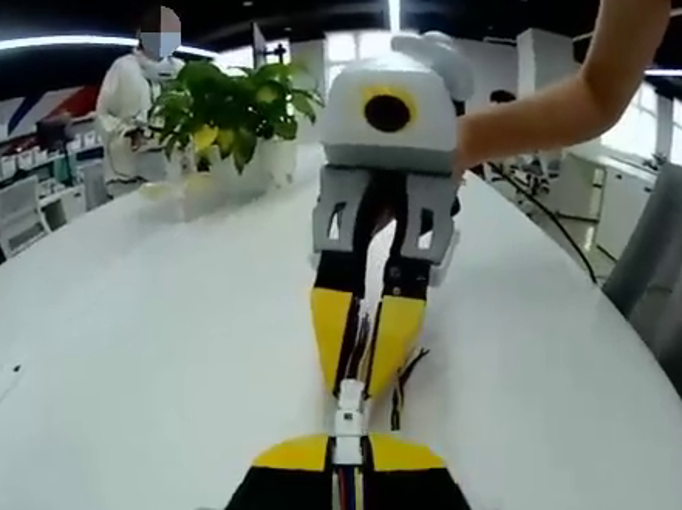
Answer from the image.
Query: Which is nearer to us in this shot, the point at (99, 464) or the potted plant at (232, 110)?
Result: The point at (99, 464).
Query: Where along the depth axis is the white bench at (93, 408), counting from the camera?
Result: 16.5 cm.
Query: How far off is the white bench at (93, 408) from the potted plant at (232, 110)?
Result: 55.2 cm.
